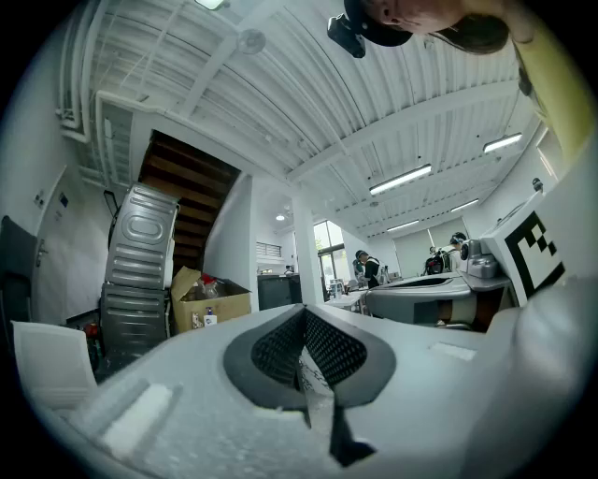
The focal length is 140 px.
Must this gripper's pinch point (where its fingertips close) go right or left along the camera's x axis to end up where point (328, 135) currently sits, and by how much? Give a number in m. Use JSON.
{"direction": "right", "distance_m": 0.346}

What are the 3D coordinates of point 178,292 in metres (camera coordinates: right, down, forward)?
(-0.890, 0.398, 0.798)

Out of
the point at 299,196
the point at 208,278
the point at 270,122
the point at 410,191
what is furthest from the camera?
the point at 410,191

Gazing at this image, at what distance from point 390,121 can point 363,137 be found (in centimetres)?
39.9

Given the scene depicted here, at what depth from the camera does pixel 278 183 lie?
2.076m

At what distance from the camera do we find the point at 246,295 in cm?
107.8

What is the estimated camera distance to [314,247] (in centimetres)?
217.5

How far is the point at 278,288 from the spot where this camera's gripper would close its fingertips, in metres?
1.846

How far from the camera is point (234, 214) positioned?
76.39 inches

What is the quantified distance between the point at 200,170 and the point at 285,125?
4.159 ft

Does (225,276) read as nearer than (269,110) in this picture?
No

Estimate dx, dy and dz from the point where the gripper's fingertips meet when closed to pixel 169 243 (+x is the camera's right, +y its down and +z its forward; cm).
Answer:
(-115.8, -0.1, 85.8)

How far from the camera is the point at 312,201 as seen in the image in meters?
2.803

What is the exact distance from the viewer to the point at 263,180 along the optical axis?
1950 mm

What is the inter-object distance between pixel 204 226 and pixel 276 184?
1.417 m

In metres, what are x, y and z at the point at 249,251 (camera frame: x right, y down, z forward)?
(-0.573, 0.151, 1.514)

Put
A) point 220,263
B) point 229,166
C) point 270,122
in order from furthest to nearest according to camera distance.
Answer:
point 220,263 → point 229,166 → point 270,122

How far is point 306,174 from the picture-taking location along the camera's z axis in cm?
204.4

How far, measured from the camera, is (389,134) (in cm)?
154.1

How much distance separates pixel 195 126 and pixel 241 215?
1170 mm

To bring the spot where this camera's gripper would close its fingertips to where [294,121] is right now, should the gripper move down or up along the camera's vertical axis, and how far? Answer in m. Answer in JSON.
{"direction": "up", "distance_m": 1.428}

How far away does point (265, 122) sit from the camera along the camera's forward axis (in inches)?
52.61

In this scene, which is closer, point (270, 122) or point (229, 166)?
point (270, 122)

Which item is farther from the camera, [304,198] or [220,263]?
[304,198]

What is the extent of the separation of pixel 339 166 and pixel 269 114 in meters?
1.369

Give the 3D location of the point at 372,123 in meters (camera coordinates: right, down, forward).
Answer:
(0.905, -1.453, 1.401)

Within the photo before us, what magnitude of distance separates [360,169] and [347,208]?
1386 mm
